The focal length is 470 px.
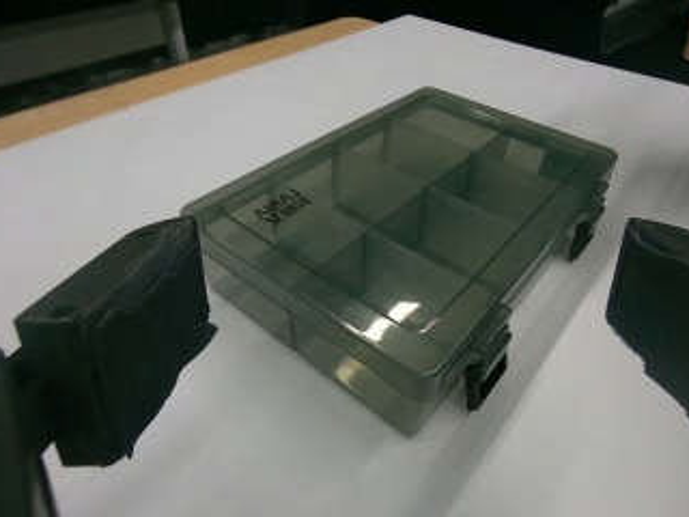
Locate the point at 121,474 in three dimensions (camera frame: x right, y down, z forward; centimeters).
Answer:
(-7.9, 7.7, 17.0)

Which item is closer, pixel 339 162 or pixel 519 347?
pixel 519 347

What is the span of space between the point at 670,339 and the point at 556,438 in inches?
4.81

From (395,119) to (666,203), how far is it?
191 millimetres

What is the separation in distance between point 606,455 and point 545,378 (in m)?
0.038

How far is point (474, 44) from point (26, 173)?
46.4cm

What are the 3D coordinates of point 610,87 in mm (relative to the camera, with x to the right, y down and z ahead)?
(267, -172, 450)

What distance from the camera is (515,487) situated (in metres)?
0.164

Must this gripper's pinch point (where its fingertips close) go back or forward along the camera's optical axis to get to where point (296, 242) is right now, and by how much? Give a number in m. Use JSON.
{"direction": "forward", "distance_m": 0.088}

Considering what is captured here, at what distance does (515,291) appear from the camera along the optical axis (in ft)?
0.604

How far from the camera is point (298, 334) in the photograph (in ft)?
0.645

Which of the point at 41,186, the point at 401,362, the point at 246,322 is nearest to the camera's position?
the point at 401,362

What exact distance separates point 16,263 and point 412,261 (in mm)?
206

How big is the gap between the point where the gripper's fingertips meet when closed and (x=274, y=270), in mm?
87

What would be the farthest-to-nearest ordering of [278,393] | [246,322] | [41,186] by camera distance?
[41,186], [246,322], [278,393]

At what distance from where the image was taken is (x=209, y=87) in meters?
0.423

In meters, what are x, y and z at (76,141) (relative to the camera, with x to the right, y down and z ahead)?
(-0.192, -0.084, 0.347)

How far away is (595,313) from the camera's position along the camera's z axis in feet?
0.742

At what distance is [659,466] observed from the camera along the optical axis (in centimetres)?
16.8

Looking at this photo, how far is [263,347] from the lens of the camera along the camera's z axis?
212 mm

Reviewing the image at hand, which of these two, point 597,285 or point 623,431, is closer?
point 623,431

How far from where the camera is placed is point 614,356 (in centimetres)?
20.7

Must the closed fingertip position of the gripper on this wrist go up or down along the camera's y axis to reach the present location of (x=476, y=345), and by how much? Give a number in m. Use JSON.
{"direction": "down", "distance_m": 0.030}

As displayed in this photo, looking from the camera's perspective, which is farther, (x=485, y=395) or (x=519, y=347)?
(x=519, y=347)

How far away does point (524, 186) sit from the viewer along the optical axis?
0.819ft

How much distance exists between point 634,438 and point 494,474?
2.40 inches

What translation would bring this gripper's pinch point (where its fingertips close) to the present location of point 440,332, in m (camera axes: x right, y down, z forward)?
(0.016, 0.024, 0.049)
